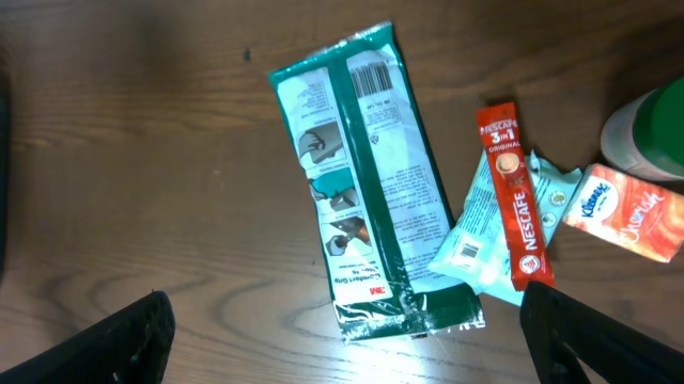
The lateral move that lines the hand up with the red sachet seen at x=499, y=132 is 0.13 m right.
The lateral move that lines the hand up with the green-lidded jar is 0.20 m right.
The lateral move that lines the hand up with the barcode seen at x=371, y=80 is 0.03 m right.
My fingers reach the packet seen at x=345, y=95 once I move 0.00 m right, 0.01 m up and 0.28 m forward.
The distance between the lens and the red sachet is 0.29 m.
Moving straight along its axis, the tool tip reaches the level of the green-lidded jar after 0.15 m.
